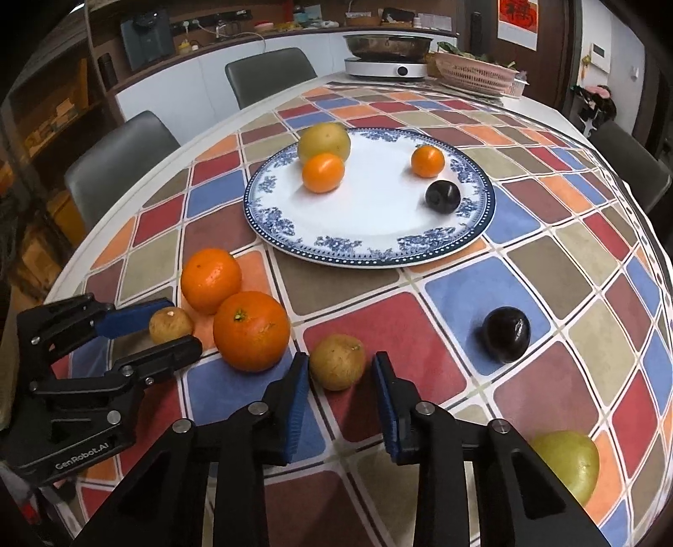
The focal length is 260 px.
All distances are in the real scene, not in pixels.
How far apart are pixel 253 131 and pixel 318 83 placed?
0.384m

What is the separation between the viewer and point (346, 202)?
200 millimetres

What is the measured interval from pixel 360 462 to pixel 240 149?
37.4 cm

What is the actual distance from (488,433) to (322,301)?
113mm

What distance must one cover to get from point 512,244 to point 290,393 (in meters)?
0.185

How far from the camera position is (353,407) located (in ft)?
0.382

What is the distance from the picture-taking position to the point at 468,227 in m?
0.160

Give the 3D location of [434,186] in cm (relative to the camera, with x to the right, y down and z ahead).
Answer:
(7.0, -7.7, 17.4)

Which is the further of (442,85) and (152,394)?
(442,85)

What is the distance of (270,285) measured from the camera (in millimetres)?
163

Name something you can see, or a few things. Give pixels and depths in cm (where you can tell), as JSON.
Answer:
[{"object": "yellow-green fruit", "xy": [568, 463]}, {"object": "dark plum", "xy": [506, 333], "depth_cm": 10.8}]

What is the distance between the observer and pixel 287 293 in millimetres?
158

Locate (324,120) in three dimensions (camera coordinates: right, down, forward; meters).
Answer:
(-0.024, -0.259, 0.336)

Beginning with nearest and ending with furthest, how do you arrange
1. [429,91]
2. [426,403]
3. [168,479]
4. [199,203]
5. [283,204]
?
1. [168,479]
2. [426,403]
3. [283,204]
4. [199,203]
5. [429,91]

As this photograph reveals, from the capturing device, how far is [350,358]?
0.109m

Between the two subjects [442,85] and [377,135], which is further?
[442,85]

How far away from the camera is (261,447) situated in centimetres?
6.4

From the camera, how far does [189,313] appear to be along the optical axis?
0.510 ft
